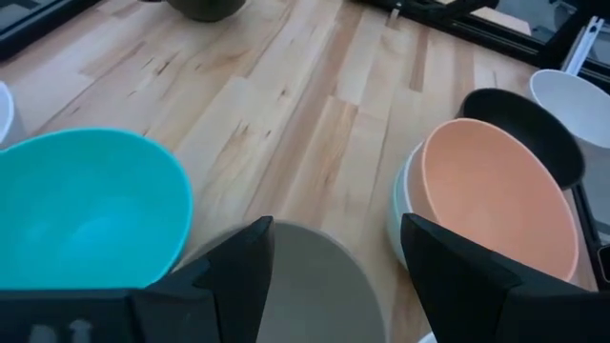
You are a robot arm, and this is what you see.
What lateral correction lines the TCP up with the turquoise bowl at (96, 196)? Round it. Tell me briefly.
Answer: For the turquoise bowl at (96, 196): 19 centimetres to the left.
In the wrist camera image, what side-to-side and up-down translation aligns the tool tip with the white bowl at (11, 125)? Round it. Tell me briefly.
Answer: 23 centimetres to the left and 1 centimetre up.
distance left right from fingers to the black bowl at (492, 105)? Round it. Tell me briefly.
Answer: Something like 23 centimetres to the right.
What's the approach distance from the fingertips to the white bowl at (11, 125)? Round it. Tell me briefly.
Answer: It's 13 centimetres.
how far till the fingertips are even with the turquoise bowl at (96, 196)
Round it. Tell me briefly.
Answer: Looks like 14 centimetres.
How far forward, along the gripper's axis, is the black bowl at (492, 105) from the tips of the jaws? Round it. Tell me briefly.
Answer: Approximately 31 centimetres.
